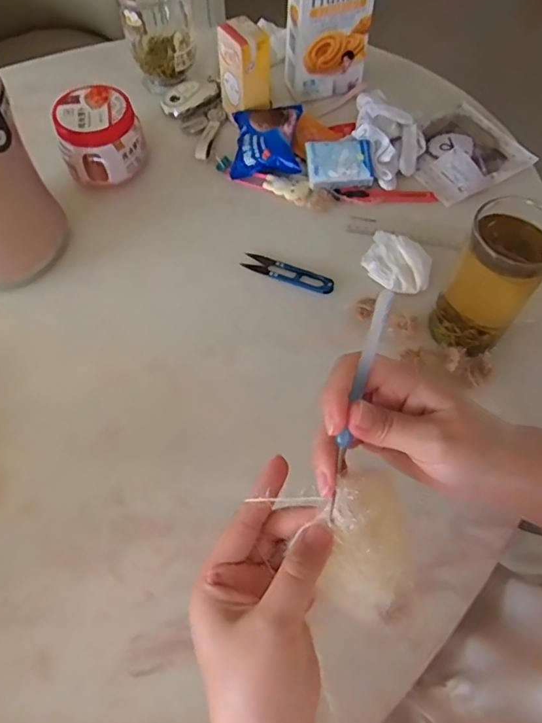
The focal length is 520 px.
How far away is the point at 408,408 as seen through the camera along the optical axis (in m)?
0.293

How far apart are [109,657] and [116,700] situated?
0.090 feet

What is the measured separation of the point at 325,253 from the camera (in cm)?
55.8

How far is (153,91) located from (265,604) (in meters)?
0.672

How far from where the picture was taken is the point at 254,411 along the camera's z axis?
46.3 centimetres

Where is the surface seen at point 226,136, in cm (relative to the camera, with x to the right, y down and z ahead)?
(-5.5, -27.9, 64.2)

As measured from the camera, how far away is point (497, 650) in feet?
1.212

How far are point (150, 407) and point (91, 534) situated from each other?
11.5 centimetres

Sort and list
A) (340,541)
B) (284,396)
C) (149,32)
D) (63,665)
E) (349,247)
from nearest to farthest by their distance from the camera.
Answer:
1. (340,541)
2. (63,665)
3. (284,396)
4. (349,247)
5. (149,32)

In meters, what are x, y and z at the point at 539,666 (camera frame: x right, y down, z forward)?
(0.168, 0.190, 0.328)

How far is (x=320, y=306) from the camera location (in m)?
0.523

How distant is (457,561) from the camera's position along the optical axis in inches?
16.31

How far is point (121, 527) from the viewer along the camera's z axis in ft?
1.412

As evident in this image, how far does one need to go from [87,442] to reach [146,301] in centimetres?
15.2

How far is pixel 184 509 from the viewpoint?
17.05 inches

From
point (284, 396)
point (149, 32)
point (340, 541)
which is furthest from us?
point (149, 32)

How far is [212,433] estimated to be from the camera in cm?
45.9

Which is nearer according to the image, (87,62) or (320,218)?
(320,218)

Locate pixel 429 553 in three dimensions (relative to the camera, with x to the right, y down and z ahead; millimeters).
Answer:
(125, 151, 414)

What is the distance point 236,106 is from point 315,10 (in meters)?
0.135

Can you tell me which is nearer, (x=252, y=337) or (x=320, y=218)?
(x=252, y=337)

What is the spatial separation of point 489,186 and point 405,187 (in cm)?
9.5
